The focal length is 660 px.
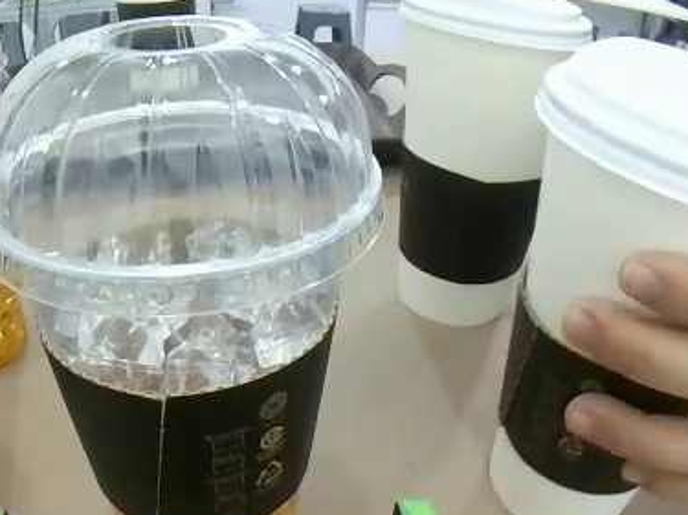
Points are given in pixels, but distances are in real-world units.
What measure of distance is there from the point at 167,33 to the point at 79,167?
4.4 centimetres

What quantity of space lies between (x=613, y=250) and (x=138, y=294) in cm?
11.8

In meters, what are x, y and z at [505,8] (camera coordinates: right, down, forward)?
(0.068, -0.104, 0.260)

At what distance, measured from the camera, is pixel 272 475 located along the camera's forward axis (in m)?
0.16

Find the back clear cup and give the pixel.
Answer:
(177,321)

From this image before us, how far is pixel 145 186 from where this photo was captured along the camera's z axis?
0.12m

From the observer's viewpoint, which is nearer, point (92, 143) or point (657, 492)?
point (92, 143)

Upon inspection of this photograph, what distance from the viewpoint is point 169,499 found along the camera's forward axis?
0.503 ft

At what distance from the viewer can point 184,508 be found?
0.16m

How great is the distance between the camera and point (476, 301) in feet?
1.10

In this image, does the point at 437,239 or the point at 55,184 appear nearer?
the point at 55,184

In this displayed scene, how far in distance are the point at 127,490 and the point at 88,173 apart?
0.09 meters

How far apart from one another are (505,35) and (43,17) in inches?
82.52

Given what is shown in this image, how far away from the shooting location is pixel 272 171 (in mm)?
122

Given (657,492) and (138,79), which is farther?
(657,492)

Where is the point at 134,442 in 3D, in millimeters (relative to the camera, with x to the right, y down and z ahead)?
(-47, 42, 141)

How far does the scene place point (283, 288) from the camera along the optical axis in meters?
0.12

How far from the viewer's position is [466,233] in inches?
12.25
